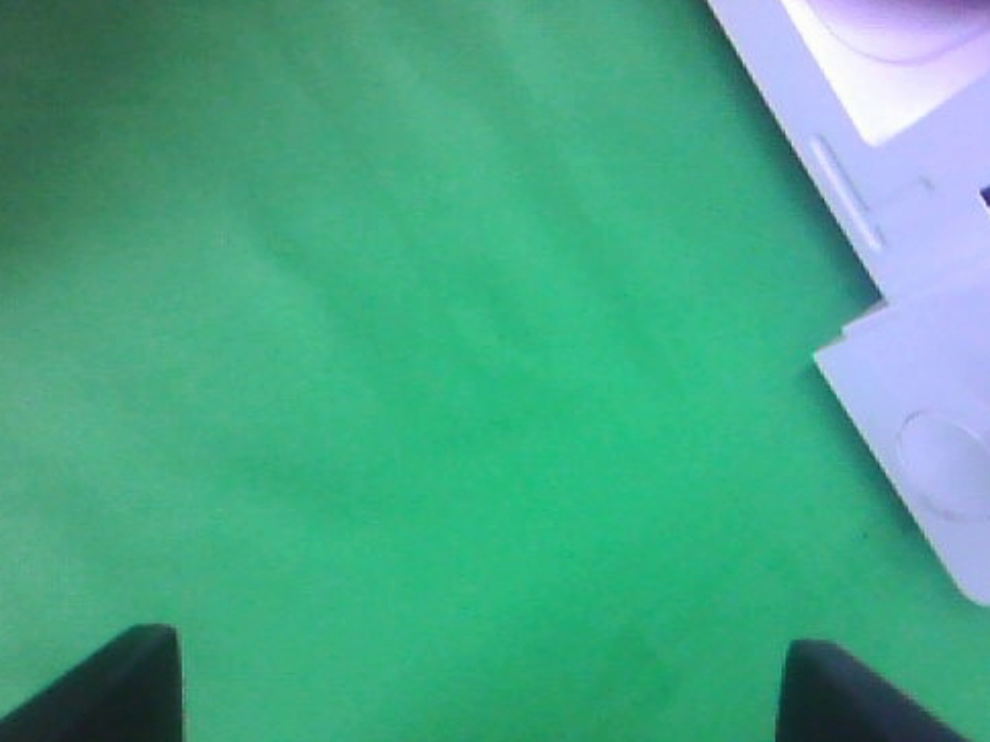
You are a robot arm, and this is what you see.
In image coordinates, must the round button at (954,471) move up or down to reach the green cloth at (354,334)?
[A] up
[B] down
[A]
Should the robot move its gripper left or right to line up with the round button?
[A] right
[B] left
[A]
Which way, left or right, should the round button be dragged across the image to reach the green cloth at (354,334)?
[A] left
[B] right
[A]
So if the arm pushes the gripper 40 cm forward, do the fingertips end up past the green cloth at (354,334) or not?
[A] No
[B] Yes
[B]
